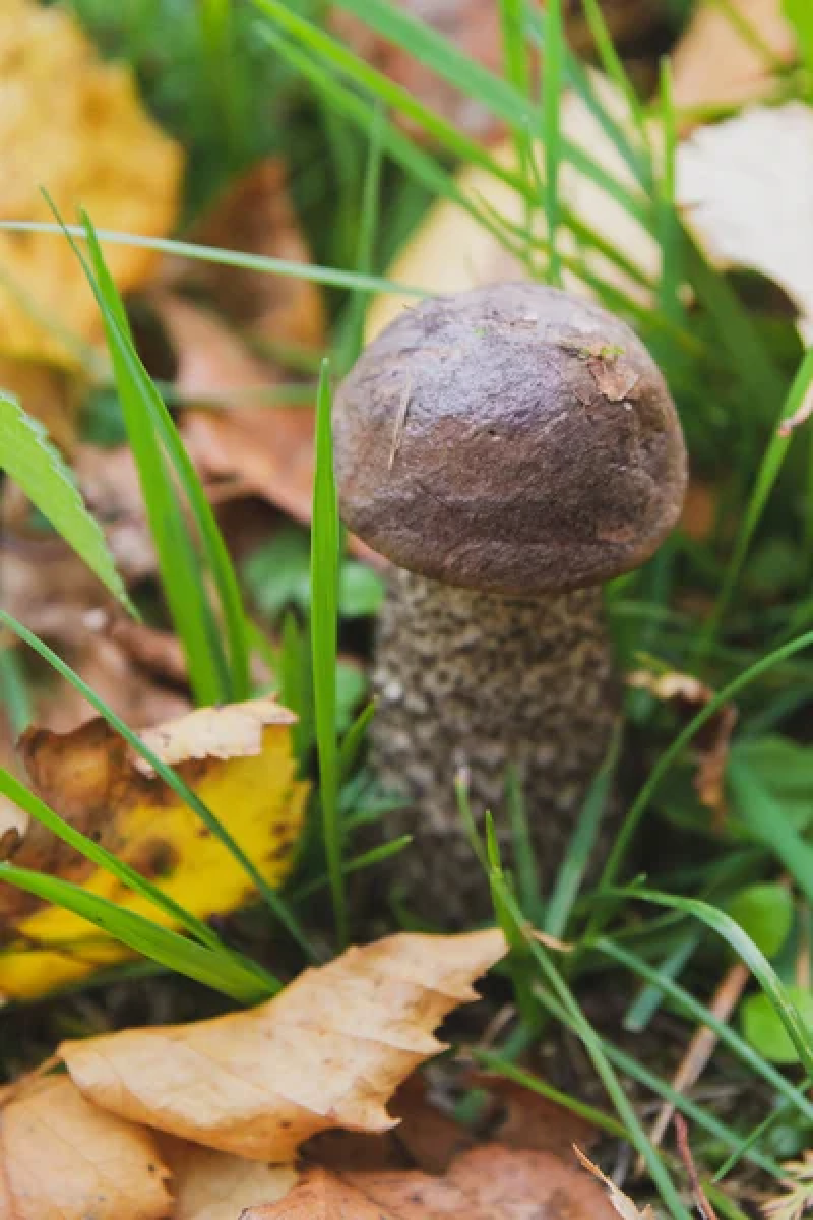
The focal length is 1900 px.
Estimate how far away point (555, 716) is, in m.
0.293
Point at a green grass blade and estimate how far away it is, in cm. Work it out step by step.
Pixel: (328, 645)
Endpoints: (324, 364), (340, 946)
Size in the image = √((340 − 324)² + (946 − 364)²) = 582 px
Actual size ≈ 7.9 cm
Depth = focal length × actual size / size in the image = 1900 × 7.9 / 582 = 25.8 cm
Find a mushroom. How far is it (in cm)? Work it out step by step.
Pixel: (498, 558)
Endpoints: (468, 918), (523, 283)
Size in the image = √((523 − 468)² + (918 − 283)²) = 637 px
Actual size ≈ 8.6 cm
Depth = focal length × actual size / size in the image = 1900 × 8.6 / 637 = 25.7 cm
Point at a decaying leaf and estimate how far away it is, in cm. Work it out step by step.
Pixel: (291, 1052)
Endpoints: (108, 1109), (503, 954)
Size in the image = √((503 − 108)² + (1109 − 954)²) = 424 px
Actual size ≈ 5.8 cm
Depth = focal length × actual size / size in the image = 1900 × 5.8 / 424 = 26.0 cm
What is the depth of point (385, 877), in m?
0.313
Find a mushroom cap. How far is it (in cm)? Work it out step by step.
Pixel: (509, 442)
Endpoints: (334, 417), (683, 466)
Size in the image = √((683 − 334)² + (466 − 417)²) = 352 px
Actual size ≈ 4.7 cm
Depth = focal length × actual size / size in the image = 1900 × 4.7 / 352 = 25.4 cm
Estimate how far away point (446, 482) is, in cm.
25.0
